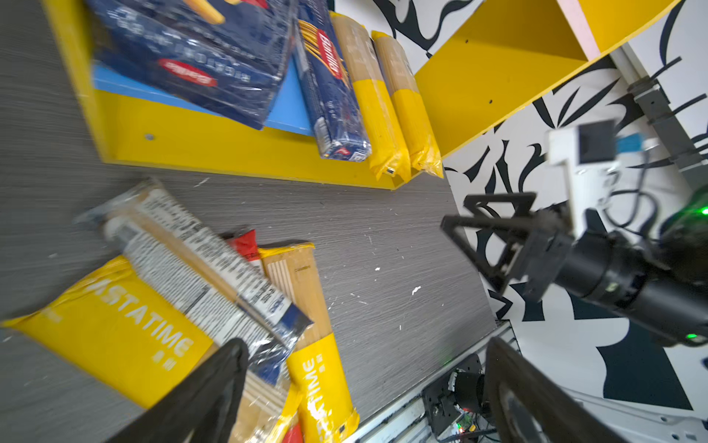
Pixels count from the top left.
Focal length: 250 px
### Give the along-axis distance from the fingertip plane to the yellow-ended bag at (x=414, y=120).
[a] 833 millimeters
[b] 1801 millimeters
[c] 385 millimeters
[c]

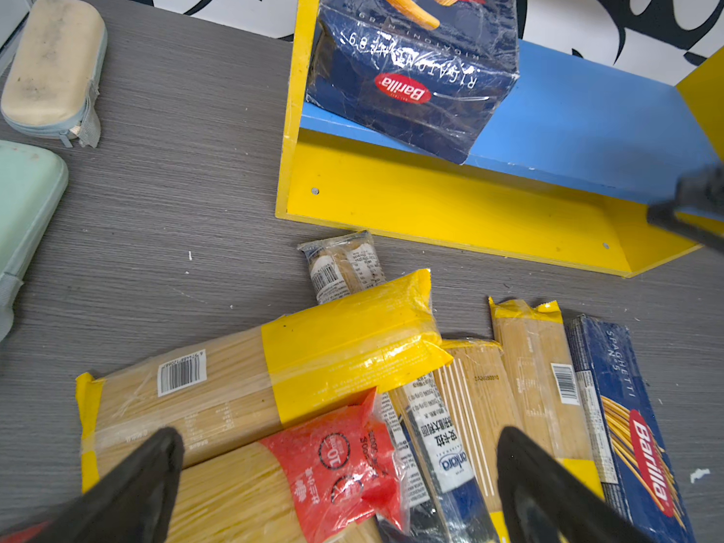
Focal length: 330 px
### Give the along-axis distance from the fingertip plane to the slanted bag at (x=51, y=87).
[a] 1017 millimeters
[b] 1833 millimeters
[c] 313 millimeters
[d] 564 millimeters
[c]

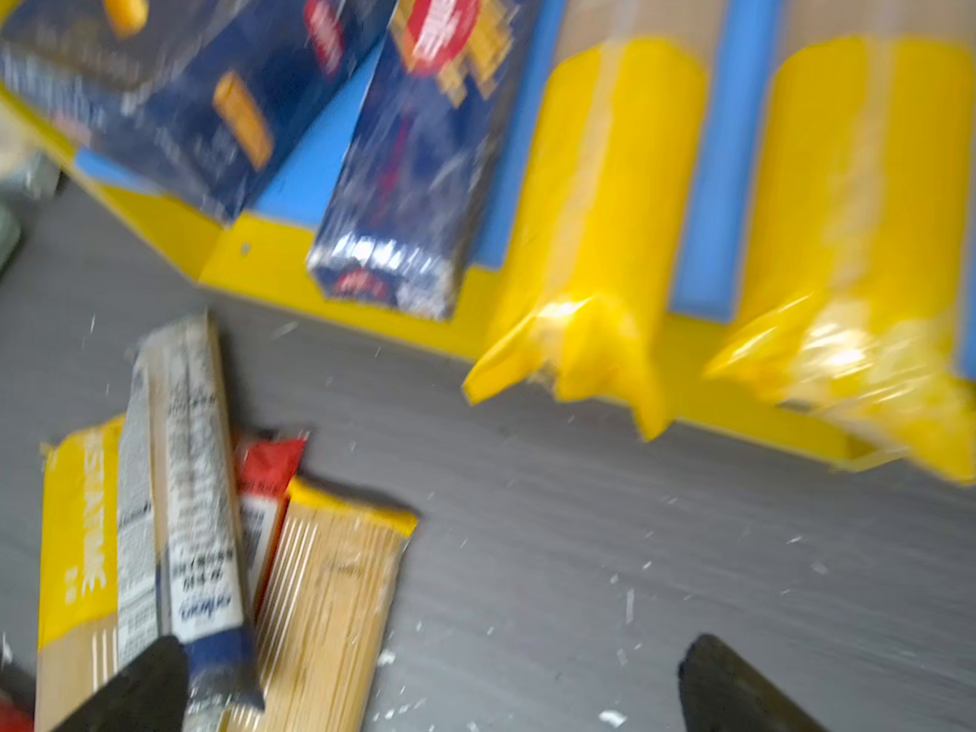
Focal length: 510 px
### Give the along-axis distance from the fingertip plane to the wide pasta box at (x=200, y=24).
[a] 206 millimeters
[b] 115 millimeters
[a]

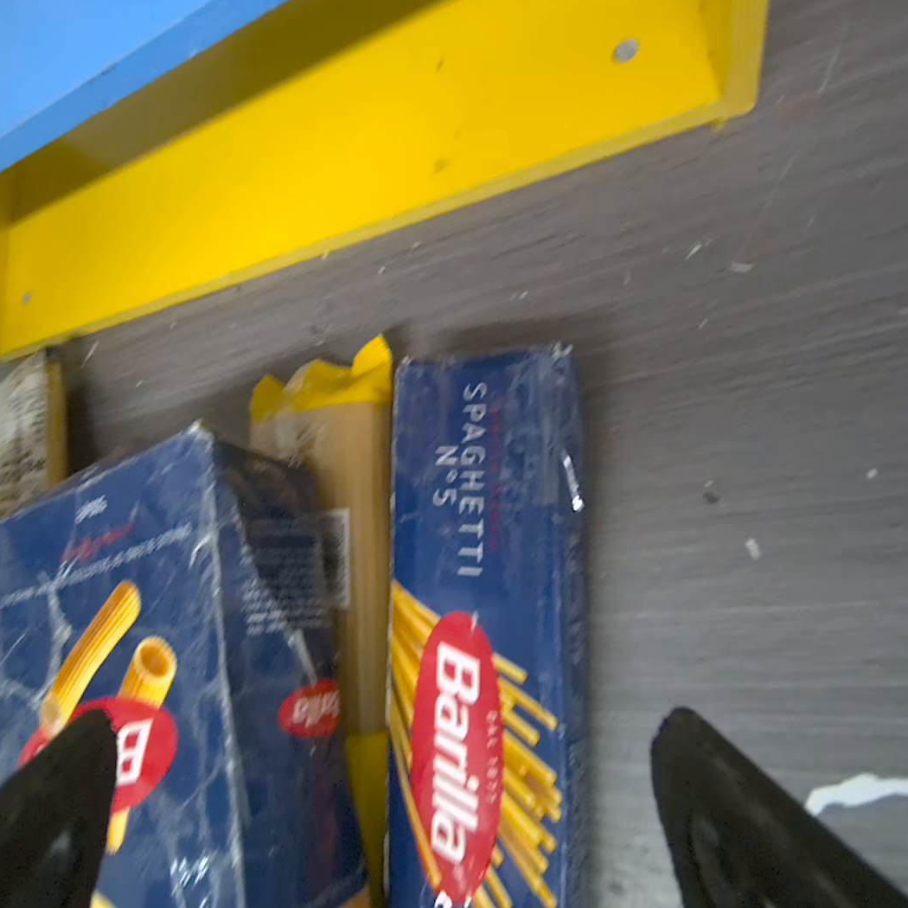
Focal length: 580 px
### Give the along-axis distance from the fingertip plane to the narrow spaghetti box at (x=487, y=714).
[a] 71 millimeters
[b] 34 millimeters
[a]

